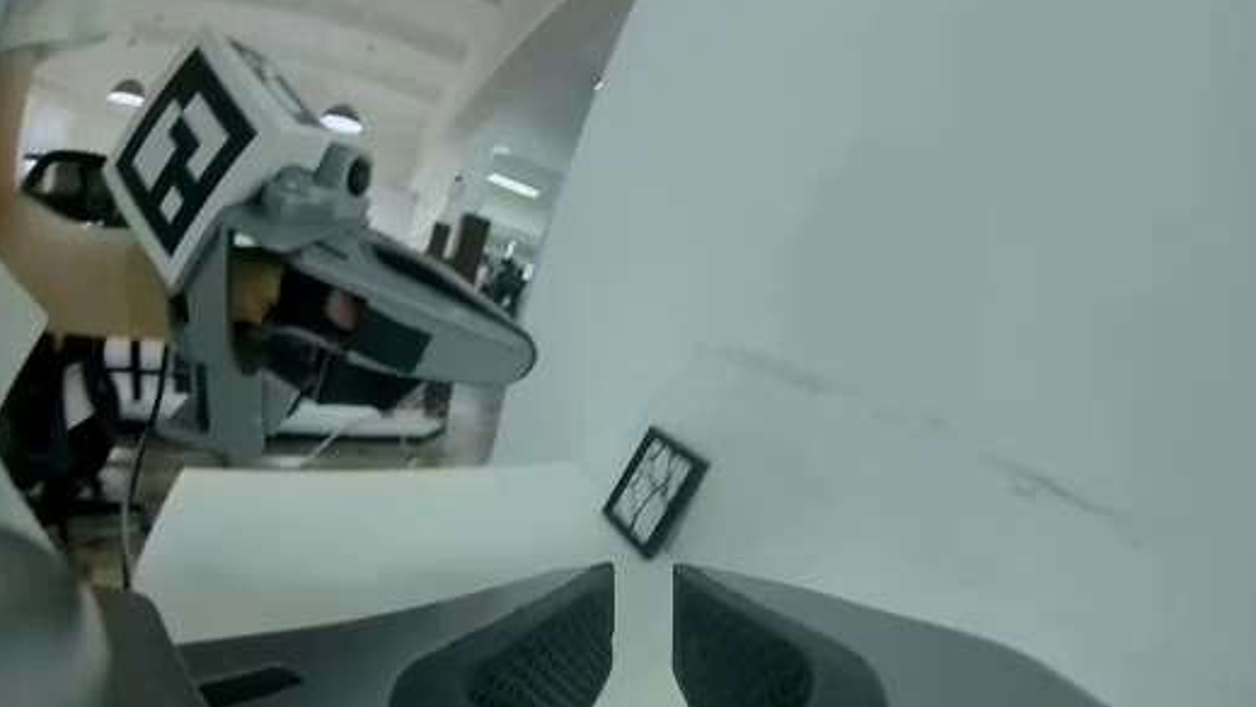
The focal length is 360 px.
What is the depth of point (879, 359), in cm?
31.4
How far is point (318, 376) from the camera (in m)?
0.135
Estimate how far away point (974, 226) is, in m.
0.251
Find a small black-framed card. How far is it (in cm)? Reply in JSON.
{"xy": [654, 492], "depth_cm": 47.6}
